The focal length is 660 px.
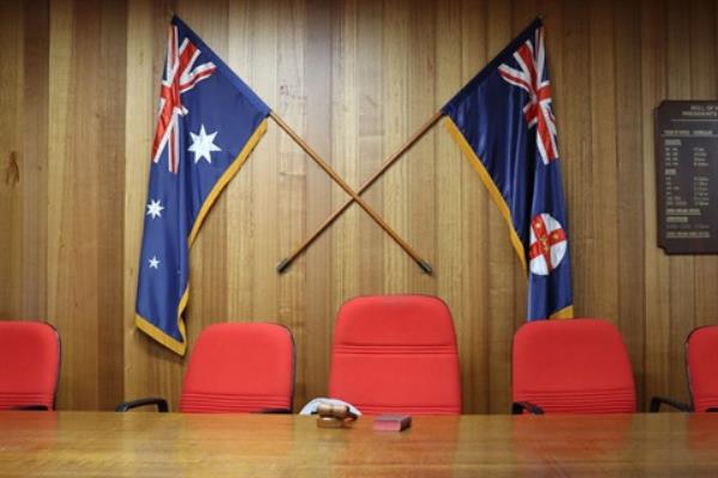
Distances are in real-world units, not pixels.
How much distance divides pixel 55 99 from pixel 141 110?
47cm

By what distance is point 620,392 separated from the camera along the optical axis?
9.36 feet

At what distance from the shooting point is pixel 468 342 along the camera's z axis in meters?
3.39

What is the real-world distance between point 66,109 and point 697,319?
348 cm

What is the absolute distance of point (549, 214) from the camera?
131 inches

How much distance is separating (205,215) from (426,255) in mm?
1161

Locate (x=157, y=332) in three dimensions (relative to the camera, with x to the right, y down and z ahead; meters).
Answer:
(-1.02, 0.47, 3.33)

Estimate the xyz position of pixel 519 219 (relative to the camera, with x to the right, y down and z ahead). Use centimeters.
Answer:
(81, -10, 334)

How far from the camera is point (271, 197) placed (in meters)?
3.42

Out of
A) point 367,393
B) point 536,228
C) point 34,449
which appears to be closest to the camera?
point 34,449

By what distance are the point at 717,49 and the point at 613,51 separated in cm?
55

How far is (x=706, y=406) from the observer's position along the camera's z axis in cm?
283

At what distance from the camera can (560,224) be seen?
3.33 metres

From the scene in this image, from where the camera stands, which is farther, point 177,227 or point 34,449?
point 177,227

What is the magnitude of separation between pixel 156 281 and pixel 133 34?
4.30ft

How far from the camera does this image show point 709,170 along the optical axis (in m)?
3.41

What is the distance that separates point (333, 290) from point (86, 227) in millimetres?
1334

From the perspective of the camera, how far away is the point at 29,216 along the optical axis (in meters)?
3.47

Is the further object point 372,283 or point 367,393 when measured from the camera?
point 372,283

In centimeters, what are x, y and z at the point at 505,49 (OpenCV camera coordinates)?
(75, -97, 339)

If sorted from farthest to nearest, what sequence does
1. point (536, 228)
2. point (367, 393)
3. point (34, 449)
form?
1. point (536, 228)
2. point (367, 393)
3. point (34, 449)

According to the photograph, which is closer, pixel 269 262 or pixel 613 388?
pixel 613 388

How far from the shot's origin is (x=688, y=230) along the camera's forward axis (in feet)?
11.2
